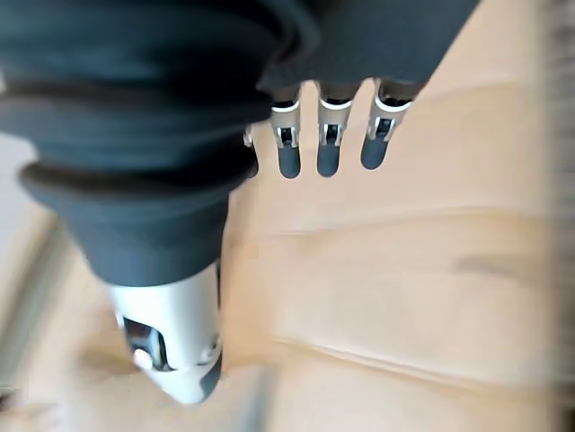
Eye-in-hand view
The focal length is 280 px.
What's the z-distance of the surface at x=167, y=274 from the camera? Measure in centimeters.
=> Depth: 7.1 cm.
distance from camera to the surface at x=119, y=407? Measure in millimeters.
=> Roughly 511 mm.
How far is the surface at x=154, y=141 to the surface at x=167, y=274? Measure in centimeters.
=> That's roughly 3.8 cm.
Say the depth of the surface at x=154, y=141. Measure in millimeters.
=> 44 mm or so.
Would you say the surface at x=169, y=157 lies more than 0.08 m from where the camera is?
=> No
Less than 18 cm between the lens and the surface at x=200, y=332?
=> Yes
